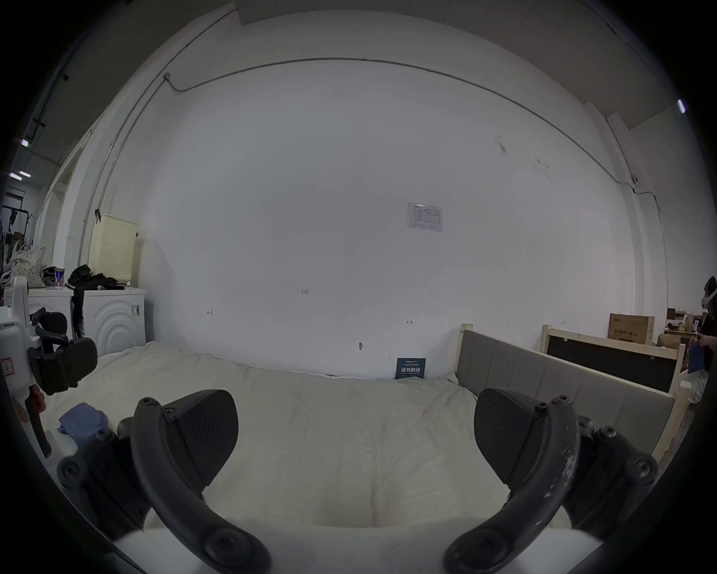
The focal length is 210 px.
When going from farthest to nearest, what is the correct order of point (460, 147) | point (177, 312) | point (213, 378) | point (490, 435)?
point (460, 147), point (177, 312), point (213, 378), point (490, 435)

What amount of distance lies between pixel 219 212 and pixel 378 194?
105.8 centimetres

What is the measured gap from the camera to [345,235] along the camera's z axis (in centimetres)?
119.4

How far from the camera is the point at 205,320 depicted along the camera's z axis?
3.761 feet

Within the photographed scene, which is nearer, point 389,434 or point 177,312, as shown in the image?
point 389,434

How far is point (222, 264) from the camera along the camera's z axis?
45.73 inches

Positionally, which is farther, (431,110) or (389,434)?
(431,110)

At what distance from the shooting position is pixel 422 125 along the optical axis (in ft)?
4.038

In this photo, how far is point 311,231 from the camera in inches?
46.74

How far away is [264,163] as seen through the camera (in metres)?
1.182

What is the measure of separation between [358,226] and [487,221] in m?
0.888

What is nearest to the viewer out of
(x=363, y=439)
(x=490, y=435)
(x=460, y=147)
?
(x=490, y=435)

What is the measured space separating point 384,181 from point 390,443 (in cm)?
132.8

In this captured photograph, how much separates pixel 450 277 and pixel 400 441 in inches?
37.83

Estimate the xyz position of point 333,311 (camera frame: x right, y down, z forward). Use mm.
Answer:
(-141, 133, 1181)

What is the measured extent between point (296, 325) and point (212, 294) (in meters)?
0.611

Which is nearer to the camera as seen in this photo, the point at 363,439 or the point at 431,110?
the point at 363,439

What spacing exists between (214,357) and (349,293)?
91.5 centimetres

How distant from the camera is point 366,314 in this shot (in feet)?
3.897

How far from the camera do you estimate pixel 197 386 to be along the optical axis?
67.9 cm

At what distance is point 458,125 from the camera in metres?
1.245

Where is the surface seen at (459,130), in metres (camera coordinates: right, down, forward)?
(0.796, -1.236, 1.244)

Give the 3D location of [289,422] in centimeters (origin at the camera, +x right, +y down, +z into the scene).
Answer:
(-24.0, 46.8, 61.5)
